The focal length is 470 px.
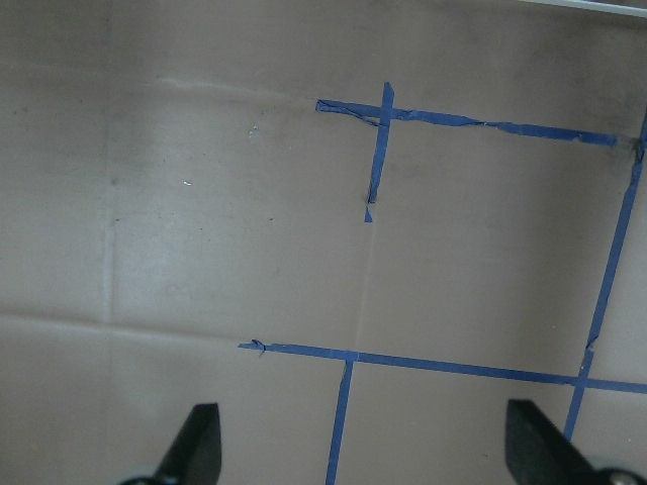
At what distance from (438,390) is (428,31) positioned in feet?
1.141

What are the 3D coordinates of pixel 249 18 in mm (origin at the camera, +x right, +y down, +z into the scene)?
(-67, -197, 412)

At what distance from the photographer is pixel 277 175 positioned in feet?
1.448

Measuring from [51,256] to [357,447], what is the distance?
368 millimetres

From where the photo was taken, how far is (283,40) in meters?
0.416

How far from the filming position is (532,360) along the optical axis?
47.9cm

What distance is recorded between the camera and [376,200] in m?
0.446

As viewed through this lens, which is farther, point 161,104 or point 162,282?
point 162,282

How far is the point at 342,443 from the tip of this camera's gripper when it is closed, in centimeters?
37.5

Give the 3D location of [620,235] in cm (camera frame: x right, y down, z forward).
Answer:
(28.3, -0.6, 45.0)

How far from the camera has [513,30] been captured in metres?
0.412

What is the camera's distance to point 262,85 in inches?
16.70

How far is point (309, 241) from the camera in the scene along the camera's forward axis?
45.5cm

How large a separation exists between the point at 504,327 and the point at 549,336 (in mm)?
47

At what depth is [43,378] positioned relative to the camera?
48.8 cm

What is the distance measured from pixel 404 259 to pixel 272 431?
23.2 cm

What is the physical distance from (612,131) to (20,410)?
654mm

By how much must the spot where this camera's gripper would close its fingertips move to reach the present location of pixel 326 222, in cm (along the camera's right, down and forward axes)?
(-1.1, -7.7, 29.1)

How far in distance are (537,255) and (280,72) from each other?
298 mm

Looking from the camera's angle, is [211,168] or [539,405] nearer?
[211,168]

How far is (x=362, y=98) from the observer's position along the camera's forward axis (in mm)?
426

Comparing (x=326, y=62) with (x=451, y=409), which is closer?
(x=326, y=62)

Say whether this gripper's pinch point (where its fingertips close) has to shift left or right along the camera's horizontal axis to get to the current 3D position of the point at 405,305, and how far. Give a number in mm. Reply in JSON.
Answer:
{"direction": "right", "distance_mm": 68}

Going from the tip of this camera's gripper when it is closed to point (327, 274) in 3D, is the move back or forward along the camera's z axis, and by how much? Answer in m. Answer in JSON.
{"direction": "forward", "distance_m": 0.302}

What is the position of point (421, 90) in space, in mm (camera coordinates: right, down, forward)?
(86, -137, 424)
